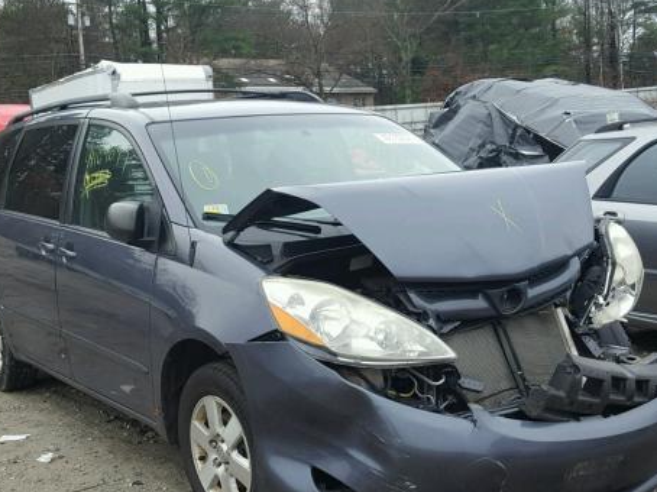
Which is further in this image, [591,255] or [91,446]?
[91,446]

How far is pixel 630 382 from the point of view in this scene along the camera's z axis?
307 centimetres

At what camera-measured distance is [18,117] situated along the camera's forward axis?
19.3ft

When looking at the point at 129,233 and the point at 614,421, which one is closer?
the point at 614,421

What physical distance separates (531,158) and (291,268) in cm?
867

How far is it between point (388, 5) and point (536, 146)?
41201mm

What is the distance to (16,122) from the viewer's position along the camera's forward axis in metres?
5.88

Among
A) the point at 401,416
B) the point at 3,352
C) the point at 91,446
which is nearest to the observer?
the point at 401,416

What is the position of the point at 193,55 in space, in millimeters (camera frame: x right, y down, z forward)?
(-6585, -9241, 43865)

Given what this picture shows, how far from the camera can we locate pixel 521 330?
3320 millimetres

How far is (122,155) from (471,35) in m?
51.1

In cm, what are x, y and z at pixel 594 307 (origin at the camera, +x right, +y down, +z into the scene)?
(106, 25, 361)

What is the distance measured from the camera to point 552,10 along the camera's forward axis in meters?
53.9

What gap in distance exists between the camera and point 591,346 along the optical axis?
3.53 m

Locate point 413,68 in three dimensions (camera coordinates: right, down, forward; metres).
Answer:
(4.90, -10.27, 52.65)

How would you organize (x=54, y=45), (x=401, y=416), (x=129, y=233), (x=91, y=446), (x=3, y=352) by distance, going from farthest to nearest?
(x=54, y=45) > (x=3, y=352) > (x=91, y=446) > (x=129, y=233) > (x=401, y=416)

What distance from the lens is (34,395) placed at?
579 cm

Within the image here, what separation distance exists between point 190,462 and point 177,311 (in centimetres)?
63

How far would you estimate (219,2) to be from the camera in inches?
1769

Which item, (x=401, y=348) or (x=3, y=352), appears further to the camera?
(x=3, y=352)

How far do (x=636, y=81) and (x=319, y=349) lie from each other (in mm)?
56917

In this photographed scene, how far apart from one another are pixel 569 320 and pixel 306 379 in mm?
1196

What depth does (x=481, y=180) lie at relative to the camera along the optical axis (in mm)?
3420
